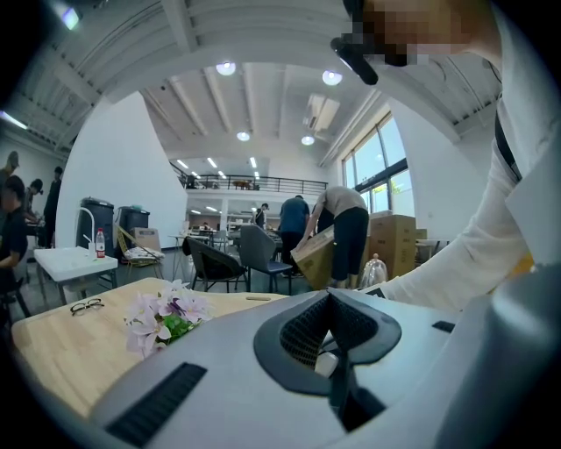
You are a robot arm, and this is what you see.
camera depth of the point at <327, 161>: 5346 millimetres
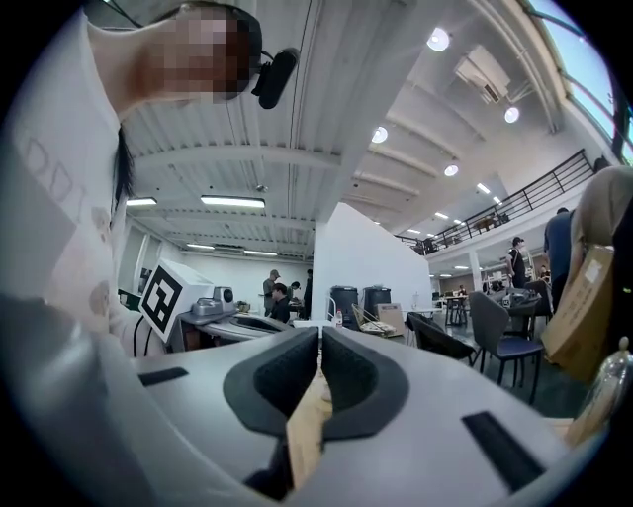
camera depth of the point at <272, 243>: 4423 millimetres
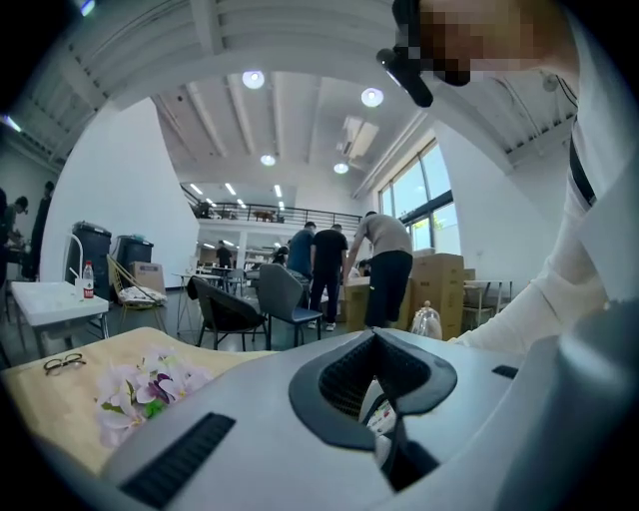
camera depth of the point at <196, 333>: 1260 millimetres
